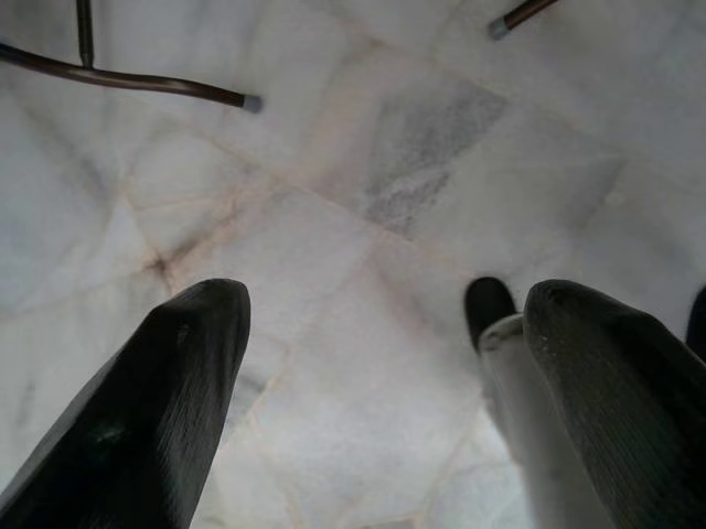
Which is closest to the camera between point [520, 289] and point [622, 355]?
point [622, 355]
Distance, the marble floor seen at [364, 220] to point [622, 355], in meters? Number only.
0.623
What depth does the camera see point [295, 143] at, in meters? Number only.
0.704
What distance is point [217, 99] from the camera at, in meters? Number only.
0.669
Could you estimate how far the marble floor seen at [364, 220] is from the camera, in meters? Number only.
0.684
